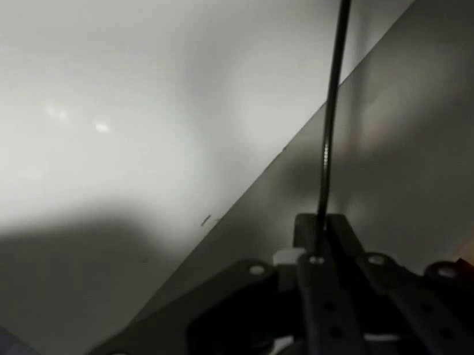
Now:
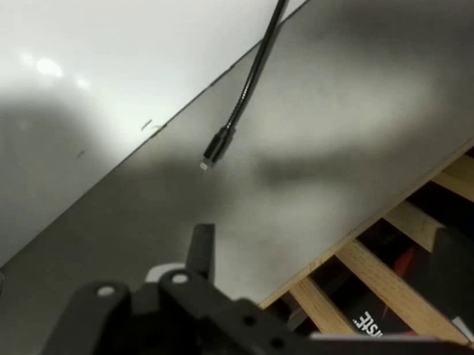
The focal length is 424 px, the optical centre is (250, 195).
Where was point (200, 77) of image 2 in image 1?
[254, 165]
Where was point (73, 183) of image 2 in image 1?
[140, 288]
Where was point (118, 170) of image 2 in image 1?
[186, 265]
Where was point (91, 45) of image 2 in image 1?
[145, 156]
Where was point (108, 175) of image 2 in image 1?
[177, 271]
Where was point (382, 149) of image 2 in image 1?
[448, 198]
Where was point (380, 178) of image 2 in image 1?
[448, 227]
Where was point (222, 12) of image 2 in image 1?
[269, 99]
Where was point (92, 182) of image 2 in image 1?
[159, 283]
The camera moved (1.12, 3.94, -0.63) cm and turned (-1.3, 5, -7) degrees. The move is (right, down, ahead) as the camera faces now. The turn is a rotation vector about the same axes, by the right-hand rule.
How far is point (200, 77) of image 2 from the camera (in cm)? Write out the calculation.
Same point in image 1: (254, 165)
Lens distortion: small
Without the rotation = (254, 165) rotated by (1.3, -5, 7) degrees = (221, 154)
Shift in y = 154 - 77 = 77 px
Pixels from centre = 154 - 195 = -41 px
Depth = (focal length * move down - pixels from centre * move ahead) / shift = (424 * 3.94 - (-41) * (-0.63)) / 77 = (1670.56 - 25.83) / 77 = 1644.73 / 77 = 21.4 cm
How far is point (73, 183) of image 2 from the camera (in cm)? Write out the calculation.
Same point in image 1: (140, 288)
Lens distortion: small
Without the rotation = (140, 288) rotated by (1.3, -5, 7) degrees = (90, 264)
Shift in y = 264 - 183 = 81 px
Pixels from centre = 264 - 195 = 69 px
Depth = (focal length * move down - pixels from centre * move ahead) / shift = (424 * 3.94 - 69 * (-0.63)) / 81 = (1670.56 - (-43.47)) / 81 = 1714.03 / 81 = 21.2 cm
